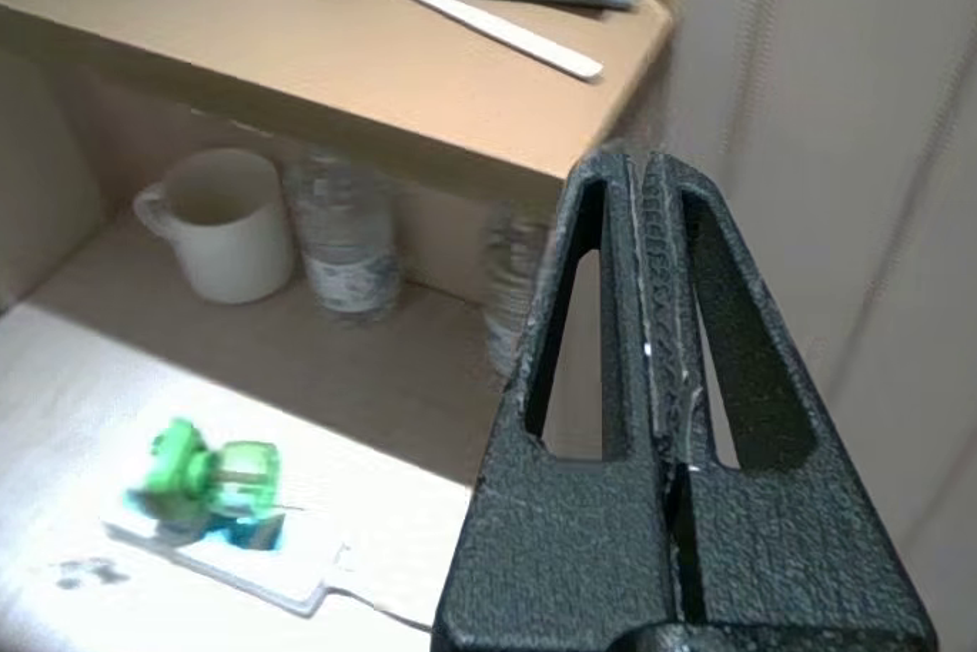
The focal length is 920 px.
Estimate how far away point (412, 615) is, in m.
0.60
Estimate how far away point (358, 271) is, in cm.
70.8
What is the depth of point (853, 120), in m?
0.57
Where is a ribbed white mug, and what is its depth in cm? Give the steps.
Pixel: (210, 209)
Opposite edges: (183, 160), (279, 288)
Size in pixels = √((279 − 183)² + (288 − 160)²) = 160 px
True size ≈ 13.0 cm
Distance from the camera = focal length × true size ÷ size in pixels = 920 × 13.0 ÷ 160 = 74.8 cm
